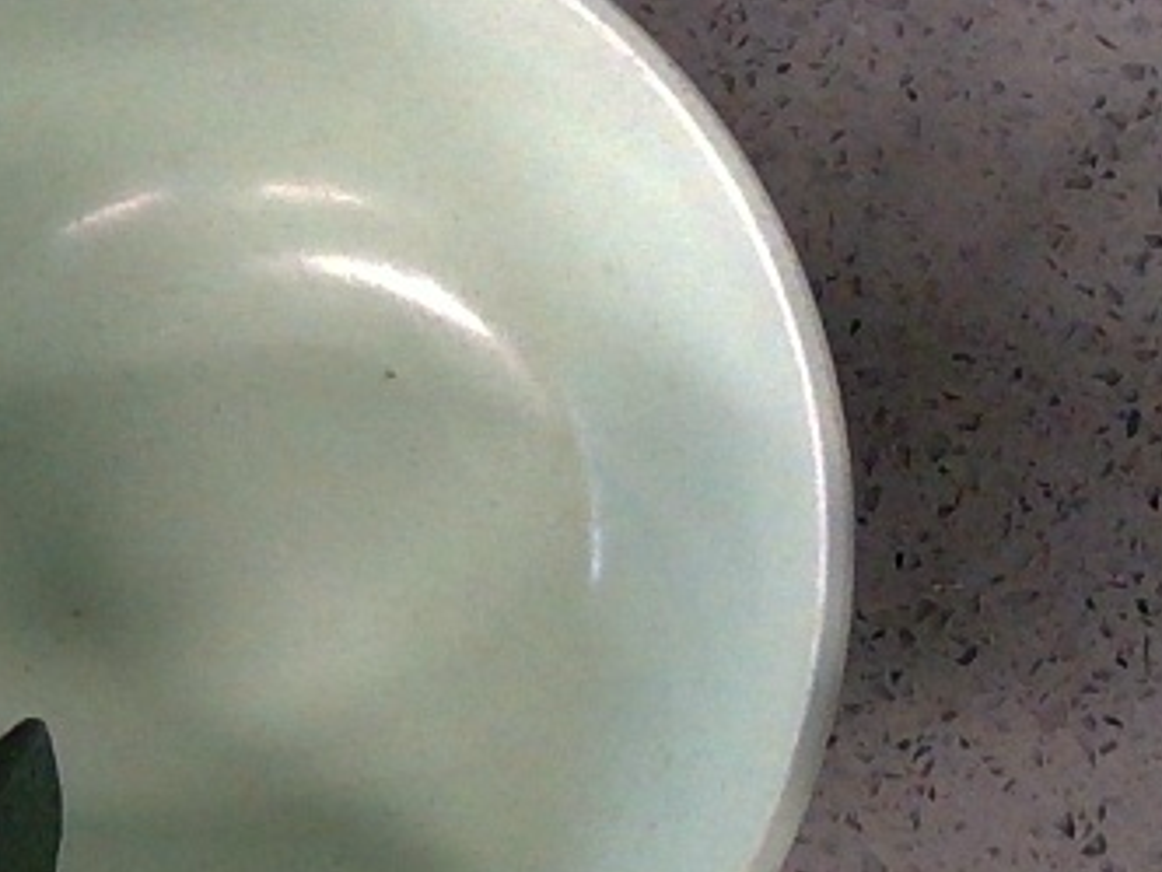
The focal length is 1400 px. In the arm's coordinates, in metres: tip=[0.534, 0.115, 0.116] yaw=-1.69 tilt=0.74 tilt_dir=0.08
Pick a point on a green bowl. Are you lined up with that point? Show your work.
Green bowl: at (183, 309)
Where the gripper would land, going straight down: (650, 746)
Gap right in the image ≈ -0.062 m
Gap up in the image ≈ 0.056 m
Image right, in the arm's axes = (cos(yaw), sin(yaw)) = (cos(-1.69), sin(-1.69)) = (-0.119, -0.993)
Image up, in the arm's axes = (-sin(yaw), cos(yaw)) = (0.993, -0.119)
Move = gap right · image right + gap up · image up = -0.062 · (-0.119, -0.993) + 0.056 · (0.993, -0.119) = (0.063, 0.055) m
Target = tip + move = (0.534, 0.115) + (0.063, 0.055) = (0.597, 0.170) m
Distance to move = √(0.063² + 0.055²) = 0.084 m
Lined up (within 0.02 m)? 0.084 ≥ 0.02, so no
